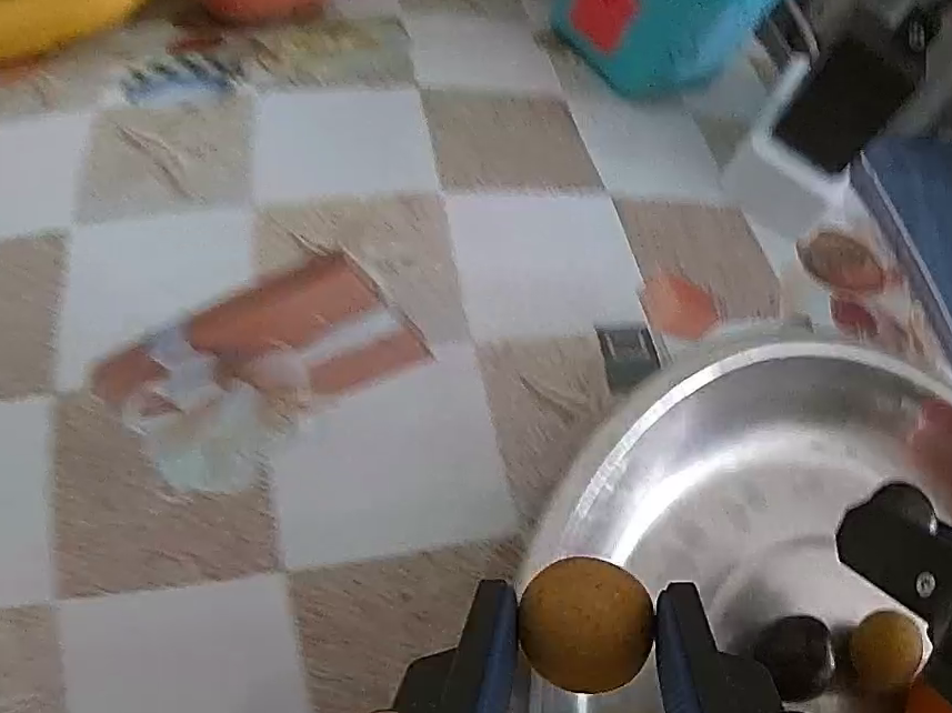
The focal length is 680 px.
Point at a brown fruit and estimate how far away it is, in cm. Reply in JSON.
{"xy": [584, 622], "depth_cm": 11.5}
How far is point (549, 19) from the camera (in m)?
0.304
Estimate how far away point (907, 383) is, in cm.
22.4
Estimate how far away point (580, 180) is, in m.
0.254
